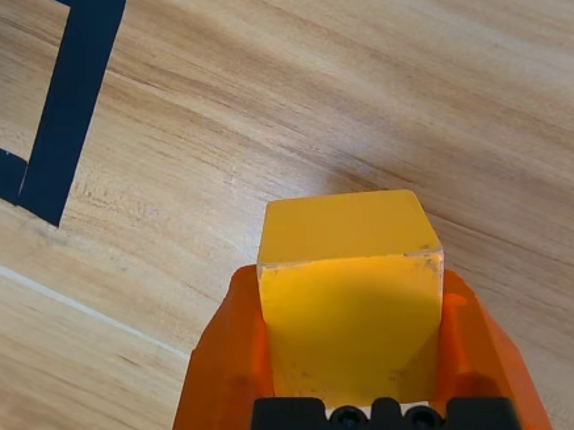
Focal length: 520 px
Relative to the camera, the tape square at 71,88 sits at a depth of 209 mm.
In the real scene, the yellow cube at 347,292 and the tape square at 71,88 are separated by 152 mm, point to point.
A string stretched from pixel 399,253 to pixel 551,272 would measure 103 mm.
